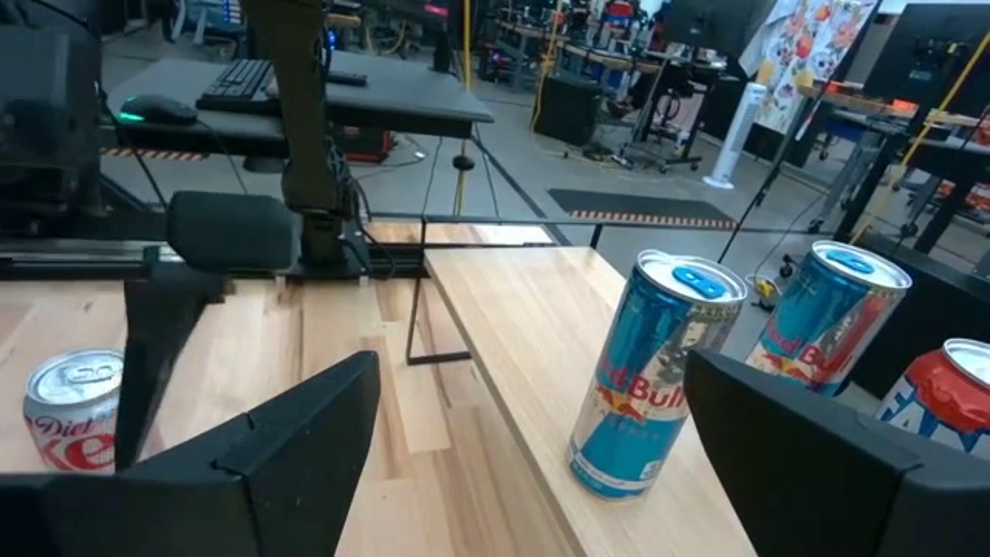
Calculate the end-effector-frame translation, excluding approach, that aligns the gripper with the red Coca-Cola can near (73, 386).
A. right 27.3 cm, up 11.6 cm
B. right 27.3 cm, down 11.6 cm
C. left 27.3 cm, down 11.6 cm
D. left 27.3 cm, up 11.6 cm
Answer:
C.
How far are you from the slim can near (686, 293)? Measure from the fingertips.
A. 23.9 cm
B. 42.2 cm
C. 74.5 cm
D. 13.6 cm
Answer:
D.
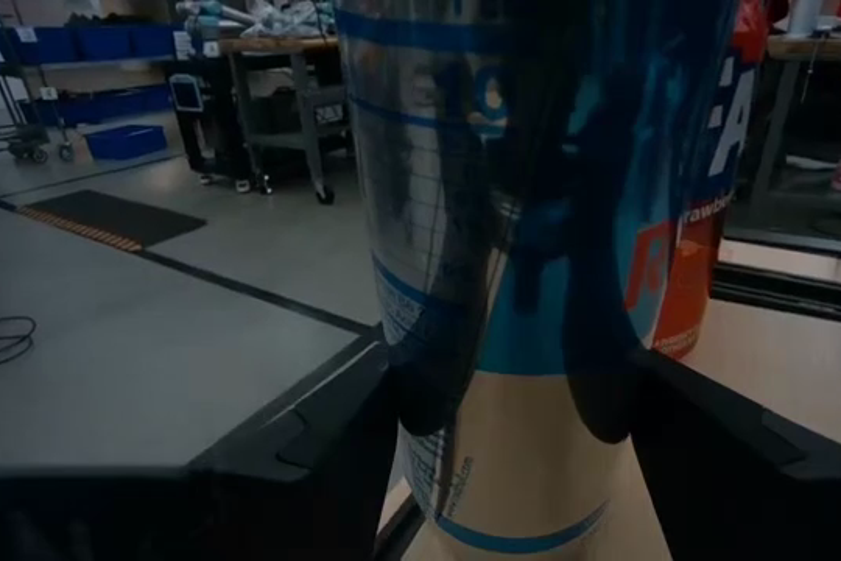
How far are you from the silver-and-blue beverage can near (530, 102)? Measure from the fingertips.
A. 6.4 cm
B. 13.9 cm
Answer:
A.
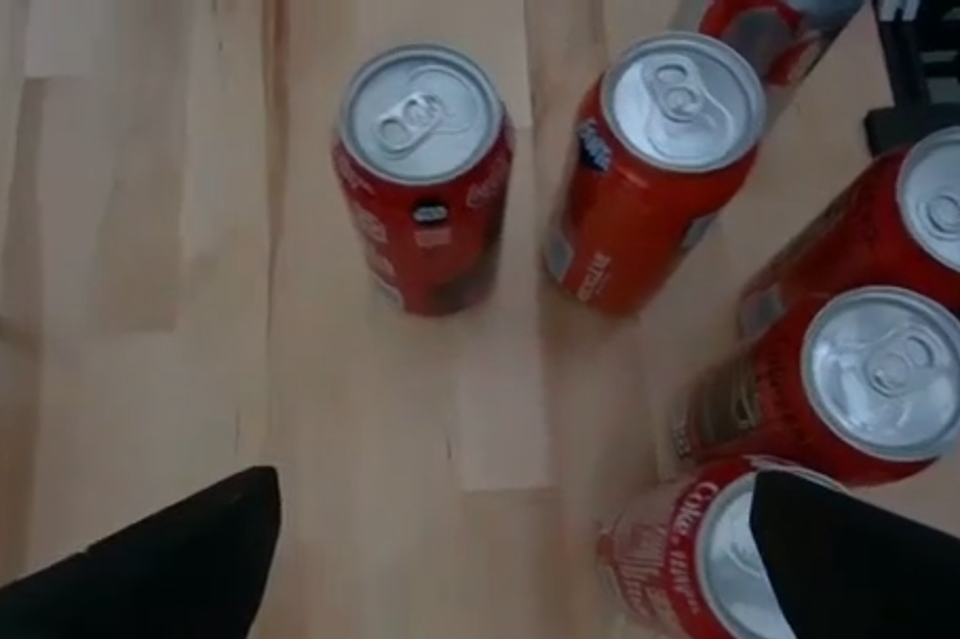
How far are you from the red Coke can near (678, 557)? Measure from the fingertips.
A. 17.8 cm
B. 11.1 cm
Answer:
B.
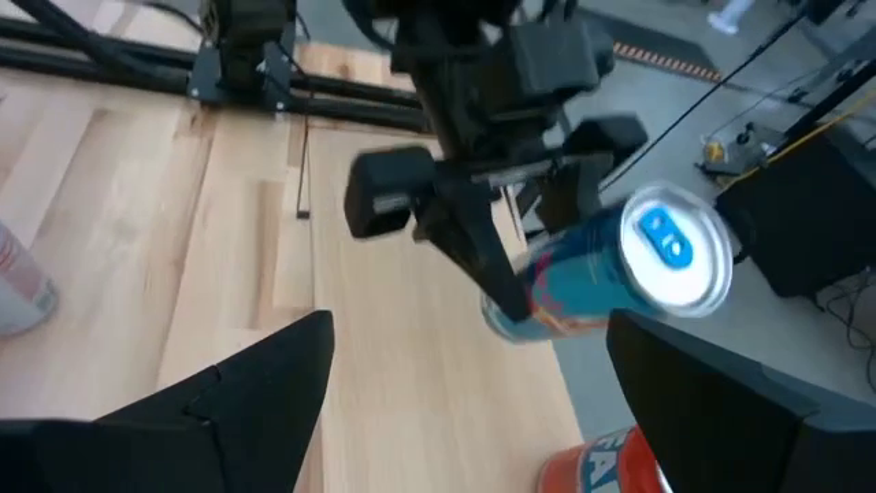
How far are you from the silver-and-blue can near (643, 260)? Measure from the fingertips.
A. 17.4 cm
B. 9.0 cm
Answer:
B.
